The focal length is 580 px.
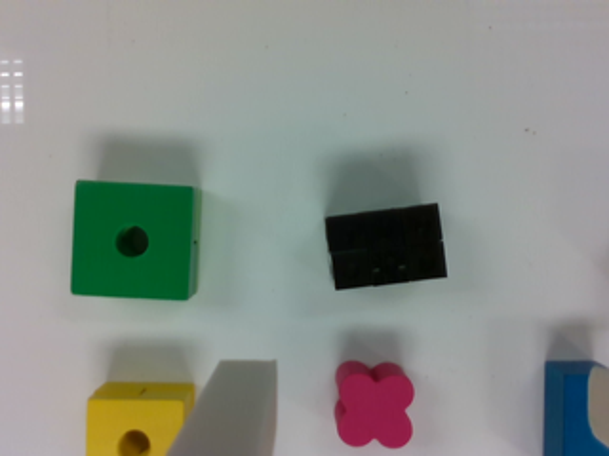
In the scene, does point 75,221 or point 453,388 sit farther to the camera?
point 453,388

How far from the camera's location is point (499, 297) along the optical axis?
33.6 centimetres

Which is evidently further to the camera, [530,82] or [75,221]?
[530,82]

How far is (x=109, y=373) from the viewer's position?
1.095 ft

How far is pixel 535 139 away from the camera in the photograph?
0.33 m

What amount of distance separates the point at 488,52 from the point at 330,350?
0.19 metres

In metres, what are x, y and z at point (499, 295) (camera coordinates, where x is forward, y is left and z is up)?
(0.336, -0.111, -0.039)

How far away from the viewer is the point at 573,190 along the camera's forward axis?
1.098 feet

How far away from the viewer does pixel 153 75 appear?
32.9cm

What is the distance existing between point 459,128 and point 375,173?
54 mm

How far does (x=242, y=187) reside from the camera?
1.088ft

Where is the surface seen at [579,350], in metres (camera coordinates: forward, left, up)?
(0.338, -0.157, -0.071)

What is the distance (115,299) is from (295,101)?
0.499ft

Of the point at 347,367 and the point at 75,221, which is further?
the point at 347,367

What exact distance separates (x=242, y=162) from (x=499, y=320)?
0.566 ft

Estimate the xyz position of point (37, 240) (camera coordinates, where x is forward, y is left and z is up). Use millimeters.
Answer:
(331, 151, -8)

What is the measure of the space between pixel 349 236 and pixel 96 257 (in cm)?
13.1

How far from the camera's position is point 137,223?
30.3cm

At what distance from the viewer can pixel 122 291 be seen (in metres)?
0.30

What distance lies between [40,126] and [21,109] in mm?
14

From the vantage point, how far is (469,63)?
0.33 m
